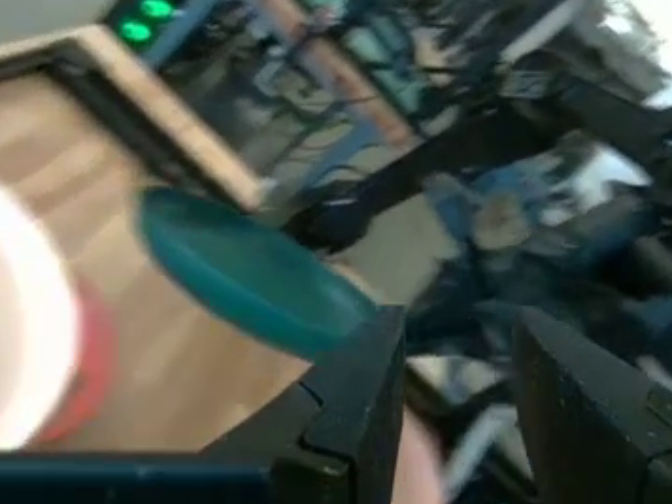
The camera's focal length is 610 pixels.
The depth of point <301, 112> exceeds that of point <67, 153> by 238 centimetres.
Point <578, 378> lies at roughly 7 centimetres from the camera.
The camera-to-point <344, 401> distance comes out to 7 centimetres.
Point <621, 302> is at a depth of 35 centimetres.
